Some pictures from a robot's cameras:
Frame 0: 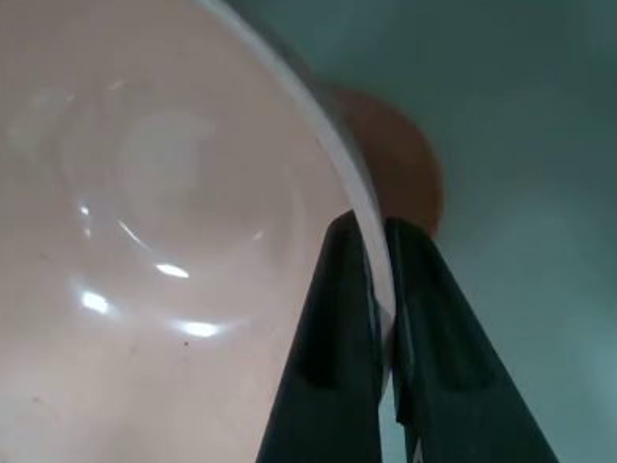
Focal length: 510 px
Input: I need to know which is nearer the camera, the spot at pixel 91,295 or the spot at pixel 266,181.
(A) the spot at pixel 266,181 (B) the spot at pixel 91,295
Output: A
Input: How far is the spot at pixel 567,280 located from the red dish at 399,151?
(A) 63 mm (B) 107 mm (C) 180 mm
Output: B
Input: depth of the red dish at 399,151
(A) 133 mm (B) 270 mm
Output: B
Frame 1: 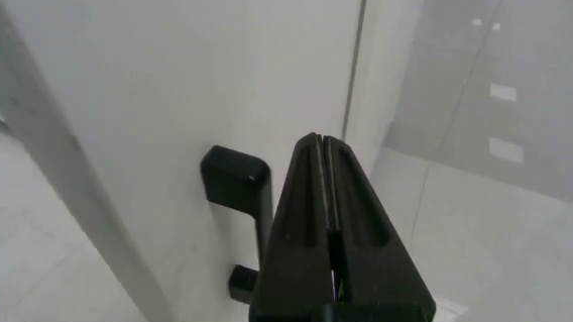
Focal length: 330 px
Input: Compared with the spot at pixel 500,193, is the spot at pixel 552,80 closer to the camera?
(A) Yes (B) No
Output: A
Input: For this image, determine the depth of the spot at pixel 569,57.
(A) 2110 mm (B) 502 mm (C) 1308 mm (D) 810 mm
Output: D
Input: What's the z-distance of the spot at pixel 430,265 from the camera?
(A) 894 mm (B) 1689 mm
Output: A
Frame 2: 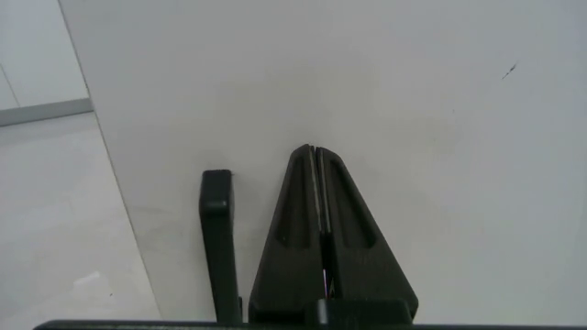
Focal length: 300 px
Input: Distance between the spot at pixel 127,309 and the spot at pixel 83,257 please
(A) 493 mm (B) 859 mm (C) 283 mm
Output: C
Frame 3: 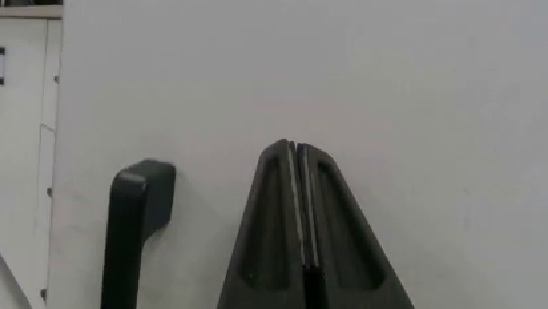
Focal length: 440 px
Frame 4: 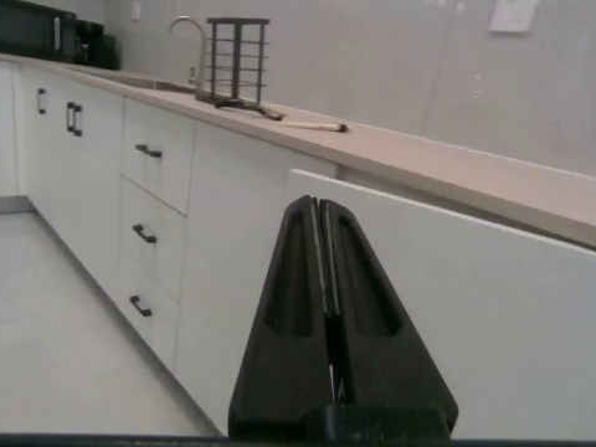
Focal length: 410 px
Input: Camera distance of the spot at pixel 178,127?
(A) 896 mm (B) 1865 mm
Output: A
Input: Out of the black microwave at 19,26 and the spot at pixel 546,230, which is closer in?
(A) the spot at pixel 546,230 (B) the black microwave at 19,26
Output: A
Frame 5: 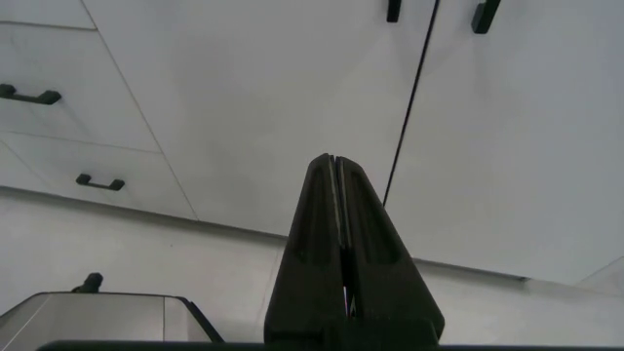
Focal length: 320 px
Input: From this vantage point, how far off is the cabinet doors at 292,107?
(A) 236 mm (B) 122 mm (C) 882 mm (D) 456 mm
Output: D
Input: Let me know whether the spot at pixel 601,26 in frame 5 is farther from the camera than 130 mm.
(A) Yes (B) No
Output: A
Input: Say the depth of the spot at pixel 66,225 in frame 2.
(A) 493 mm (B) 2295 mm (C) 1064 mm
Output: C
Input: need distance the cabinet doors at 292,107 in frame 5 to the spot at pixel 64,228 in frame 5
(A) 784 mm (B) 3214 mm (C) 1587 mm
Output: A
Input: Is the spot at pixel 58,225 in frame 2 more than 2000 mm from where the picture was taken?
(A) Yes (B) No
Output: B
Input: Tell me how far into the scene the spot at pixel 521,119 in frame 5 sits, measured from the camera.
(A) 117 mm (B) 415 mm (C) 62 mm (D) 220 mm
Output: B
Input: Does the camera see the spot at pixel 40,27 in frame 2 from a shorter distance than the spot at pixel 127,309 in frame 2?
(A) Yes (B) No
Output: B
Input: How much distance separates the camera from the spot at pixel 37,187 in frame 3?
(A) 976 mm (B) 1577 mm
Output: A
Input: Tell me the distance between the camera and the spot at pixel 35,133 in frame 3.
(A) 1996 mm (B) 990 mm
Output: B
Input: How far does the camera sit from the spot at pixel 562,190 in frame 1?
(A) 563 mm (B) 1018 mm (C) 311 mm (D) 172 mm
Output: B
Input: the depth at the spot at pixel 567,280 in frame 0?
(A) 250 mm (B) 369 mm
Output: A
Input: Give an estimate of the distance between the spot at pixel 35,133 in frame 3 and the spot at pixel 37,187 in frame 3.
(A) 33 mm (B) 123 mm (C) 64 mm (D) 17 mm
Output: B
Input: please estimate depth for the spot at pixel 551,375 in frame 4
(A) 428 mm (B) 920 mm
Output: A
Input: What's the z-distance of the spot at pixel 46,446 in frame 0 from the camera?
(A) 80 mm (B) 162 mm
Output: B
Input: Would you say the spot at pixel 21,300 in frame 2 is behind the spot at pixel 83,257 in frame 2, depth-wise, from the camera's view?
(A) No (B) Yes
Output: A
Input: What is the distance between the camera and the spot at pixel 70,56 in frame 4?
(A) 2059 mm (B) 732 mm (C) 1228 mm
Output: A
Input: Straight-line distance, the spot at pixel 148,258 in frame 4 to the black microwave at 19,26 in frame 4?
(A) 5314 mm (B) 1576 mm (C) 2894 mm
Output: B
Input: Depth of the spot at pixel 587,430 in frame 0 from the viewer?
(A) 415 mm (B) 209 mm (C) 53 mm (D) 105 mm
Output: B
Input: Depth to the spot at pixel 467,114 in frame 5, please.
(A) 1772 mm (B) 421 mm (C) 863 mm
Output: B
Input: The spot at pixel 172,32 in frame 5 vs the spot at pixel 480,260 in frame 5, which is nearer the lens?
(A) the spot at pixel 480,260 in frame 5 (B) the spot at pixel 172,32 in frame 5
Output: B
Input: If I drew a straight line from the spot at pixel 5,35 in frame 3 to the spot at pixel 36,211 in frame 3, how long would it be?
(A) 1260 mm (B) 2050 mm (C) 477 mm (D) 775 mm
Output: C
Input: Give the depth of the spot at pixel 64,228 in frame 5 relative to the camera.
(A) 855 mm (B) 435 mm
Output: A
